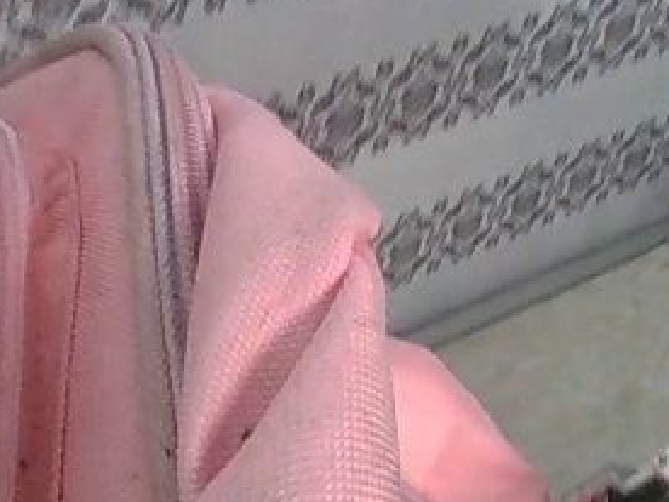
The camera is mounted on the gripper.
Where along the depth axis is the spot at pixel (437,156), counting from the camera?
A) 16.1 in B) 49.1 in C) 28.2 in
Answer:
C) 28.2 in
Could you estimate how far the spot at pixel (519,134) is from the camera?
A) 29.7 in B) 52.9 in
Answer:
A) 29.7 in
From the camera's point of view, which is nearer: the spot at pixel (442,248) or the spot at pixel (624,483)?
A) the spot at pixel (442,248) B) the spot at pixel (624,483)
Answer:
B) the spot at pixel (624,483)
20 in — is the spot at pixel (461,129) closer than that to the camera?
A) Yes B) No
Answer:
B) No
Depth of the spot at pixel (18,396) from the viewer?
A) 1.0 in B) 4.5 in C) 2.1 in
Answer:
B) 4.5 in
